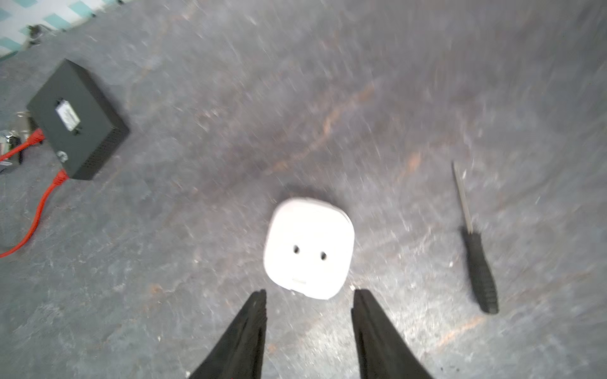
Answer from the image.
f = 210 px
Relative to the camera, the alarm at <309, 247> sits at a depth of 225 mm.
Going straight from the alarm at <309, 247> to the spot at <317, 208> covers 40 mm.
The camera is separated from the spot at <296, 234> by 229 mm.
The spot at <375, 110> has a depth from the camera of 267 mm.
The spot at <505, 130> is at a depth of 240 mm.
